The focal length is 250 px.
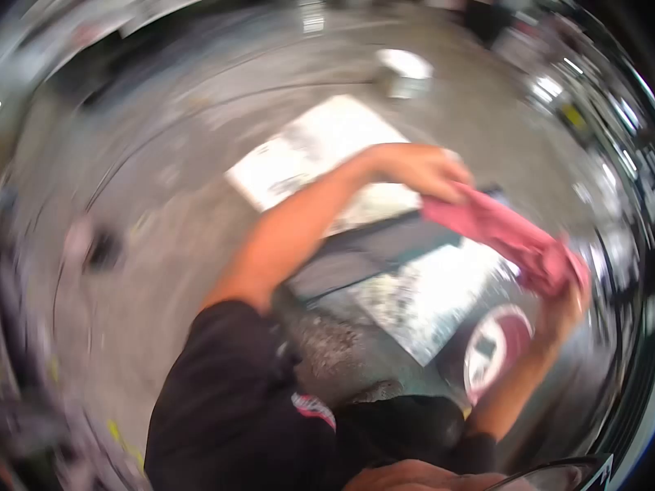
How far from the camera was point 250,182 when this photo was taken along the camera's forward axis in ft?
1.838

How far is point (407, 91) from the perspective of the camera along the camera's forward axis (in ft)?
2.862

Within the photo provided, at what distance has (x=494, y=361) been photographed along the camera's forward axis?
0.598 m

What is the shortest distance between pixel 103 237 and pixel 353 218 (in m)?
0.817

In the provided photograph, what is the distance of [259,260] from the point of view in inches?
11.35

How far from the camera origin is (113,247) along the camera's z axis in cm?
64.5

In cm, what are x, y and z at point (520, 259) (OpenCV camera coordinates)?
(23.4, 1.5, 23.8)

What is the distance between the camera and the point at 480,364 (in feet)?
1.944

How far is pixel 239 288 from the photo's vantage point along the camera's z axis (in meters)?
0.259

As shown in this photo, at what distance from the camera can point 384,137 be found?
557 millimetres

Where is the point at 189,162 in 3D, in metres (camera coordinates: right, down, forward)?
(-0.519, -0.320, 0.814)

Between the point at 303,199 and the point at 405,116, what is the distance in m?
0.871

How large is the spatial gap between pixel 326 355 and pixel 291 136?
2.017 ft

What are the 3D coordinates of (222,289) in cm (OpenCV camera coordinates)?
(-11.6, 4.9, 25.7)

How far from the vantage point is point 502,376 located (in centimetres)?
33.2
